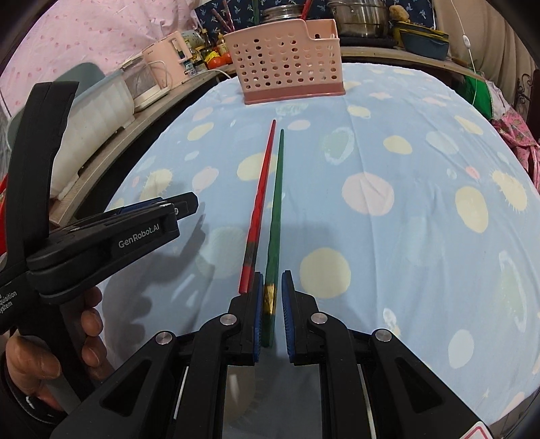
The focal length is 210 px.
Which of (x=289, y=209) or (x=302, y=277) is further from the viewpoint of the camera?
(x=289, y=209)

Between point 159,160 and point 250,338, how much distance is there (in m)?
0.33

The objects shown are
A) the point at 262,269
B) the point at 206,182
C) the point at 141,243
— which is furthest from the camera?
the point at 206,182

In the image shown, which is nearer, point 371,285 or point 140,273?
point 371,285

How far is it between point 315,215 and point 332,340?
4.24 inches

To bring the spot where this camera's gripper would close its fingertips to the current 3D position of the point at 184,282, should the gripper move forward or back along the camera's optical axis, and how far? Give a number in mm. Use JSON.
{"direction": "forward", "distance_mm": 24}

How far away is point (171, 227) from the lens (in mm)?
98

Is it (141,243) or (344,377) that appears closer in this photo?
(344,377)

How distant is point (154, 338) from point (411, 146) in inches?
10.45

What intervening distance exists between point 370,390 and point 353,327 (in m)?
0.06

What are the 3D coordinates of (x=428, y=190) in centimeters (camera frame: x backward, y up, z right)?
(-14.3, 3.2, 13.8)

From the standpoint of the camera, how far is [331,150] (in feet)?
0.66

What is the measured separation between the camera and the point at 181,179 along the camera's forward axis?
241 mm

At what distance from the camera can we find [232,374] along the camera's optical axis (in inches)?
4.06

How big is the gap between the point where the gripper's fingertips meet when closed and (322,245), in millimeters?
44

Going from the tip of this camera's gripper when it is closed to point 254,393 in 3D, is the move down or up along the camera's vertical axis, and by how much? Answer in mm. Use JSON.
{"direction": "down", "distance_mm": 61}

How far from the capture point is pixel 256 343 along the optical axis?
0.07 meters

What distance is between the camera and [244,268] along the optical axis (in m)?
0.14

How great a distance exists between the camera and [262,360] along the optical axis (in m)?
0.11

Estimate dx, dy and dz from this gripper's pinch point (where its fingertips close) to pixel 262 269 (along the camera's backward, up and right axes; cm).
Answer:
(-1.4, 0.7, -0.7)

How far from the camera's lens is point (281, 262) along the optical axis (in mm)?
143

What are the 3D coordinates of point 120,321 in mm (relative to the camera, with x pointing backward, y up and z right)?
(-142, -87, -139)

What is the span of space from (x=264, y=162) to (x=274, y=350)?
176 mm

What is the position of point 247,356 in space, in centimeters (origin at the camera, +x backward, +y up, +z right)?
(-6.4, -4.6, -0.8)

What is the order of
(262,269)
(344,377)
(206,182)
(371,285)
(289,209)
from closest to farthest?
(344,377), (371,285), (262,269), (289,209), (206,182)

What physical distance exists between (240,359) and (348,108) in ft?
1.01

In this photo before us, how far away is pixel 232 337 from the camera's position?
0.07 m
